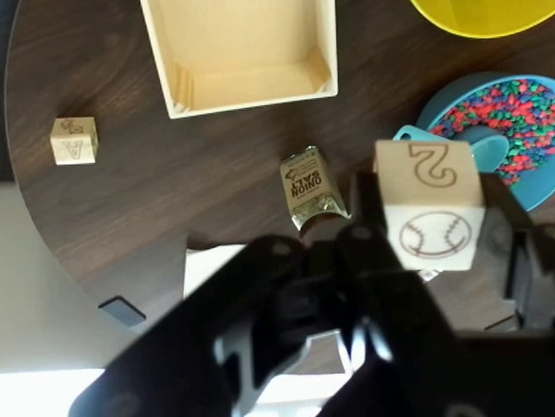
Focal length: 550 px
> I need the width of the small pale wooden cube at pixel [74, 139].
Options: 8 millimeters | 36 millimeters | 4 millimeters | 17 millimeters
36 millimeters
